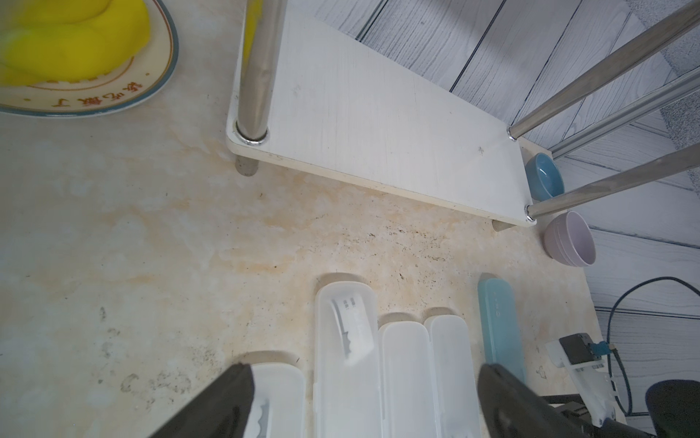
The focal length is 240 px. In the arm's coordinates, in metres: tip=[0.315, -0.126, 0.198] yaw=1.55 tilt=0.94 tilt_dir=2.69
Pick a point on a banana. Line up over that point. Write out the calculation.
Banana: pixel (78, 50)
Where the gripper would land: (268, 345)
Error right in the picture ≈ -0.176 m
Error up in the picture ≈ 0.203 m
Picture right, in the arm's axes = (cos(yaw), sin(yaw)) = (cos(1.55), sin(1.55)) = (0.021, 1.000)
Picture up, in the arm's axes = (-sin(yaw), cos(yaw)) = (-1.000, 0.021)
Move = error right * picture right + error up * picture up = -0.176 * (0.021, 1.000) + 0.203 * (-1.000, 0.021) = (-0.207, -0.172) m
New position = tip + move = (0.315, -0.126) + (-0.207, -0.172) = (0.108, -0.298) m
Distance to move = sqrt((-0.207)^2 + (-0.172)^2) = 0.269 m
Lined up to begin with (within 0.02 m)? 0.269 >= 0.02, so no
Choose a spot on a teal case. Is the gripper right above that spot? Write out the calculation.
Teal case: pixel (499, 327)
Where the gripper would land: (268, 345)
Error right in the picture ≈ 0.369 m
Error up in the picture ≈ 0.017 m
Picture right, in the arm's axes = (cos(yaw), sin(yaw)) = (cos(1.55), sin(1.55)) = (0.021, 1.000)
Picture up, in the arm's axes = (-sin(yaw), cos(yaw)) = (-1.000, 0.021)
Move = error right * picture right + error up * picture up = 0.369 * (0.021, 1.000) + 0.017 * (-1.000, 0.021) = (-0.009, 0.369) m
New position = tip + move = (0.315, -0.126) + (-0.009, 0.369) = (0.306, 0.243) m
Distance to move = sqrt((-0.009)^2 + 0.369^2) = 0.369 m
Lined up (within 0.02 m)? 0.369 >= 0.02, so no
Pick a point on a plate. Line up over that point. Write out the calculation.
Plate: pixel (117, 90)
Where the gripper would land: (268, 345)
Error right in the picture ≈ -0.165 m
Error up in the picture ≈ 0.213 m
Picture right, in the arm's axes = (cos(yaw), sin(yaw)) = (cos(1.55), sin(1.55)) = (0.021, 1.000)
Picture up, in the arm's axes = (-sin(yaw), cos(yaw)) = (-1.000, 0.021)
Move = error right * picture right + error up * picture up = -0.165 * (0.021, 1.000) + 0.213 * (-1.000, 0.021) = (-0.216, -0.161) m
New position = tip + move = (0.315, -0.126) + (-0.216, -0.161) = (0.099, -0.287) m
Distance to move = sqrt((-0.216)^2 + (-0.161)^2) = 0.269 m
Lined up to begin with (within 0.02 m)? 0.269 >= 0.02, so no
